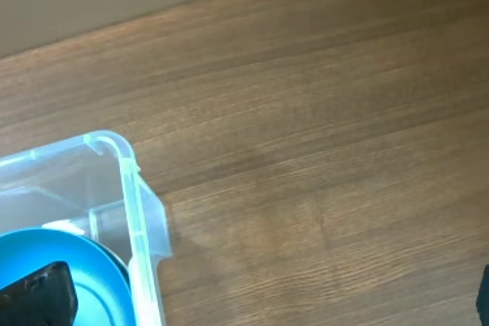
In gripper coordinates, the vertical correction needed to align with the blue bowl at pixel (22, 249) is 0.179 metres down.
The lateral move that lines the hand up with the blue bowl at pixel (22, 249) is 0.234 metres to the left.
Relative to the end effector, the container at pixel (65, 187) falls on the left.
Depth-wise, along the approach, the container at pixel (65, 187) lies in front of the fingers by 0.242 metres.
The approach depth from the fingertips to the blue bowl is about 0.219 metres.
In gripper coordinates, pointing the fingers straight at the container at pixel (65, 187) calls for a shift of 0.196 metres to the left and 0.129 metres down.
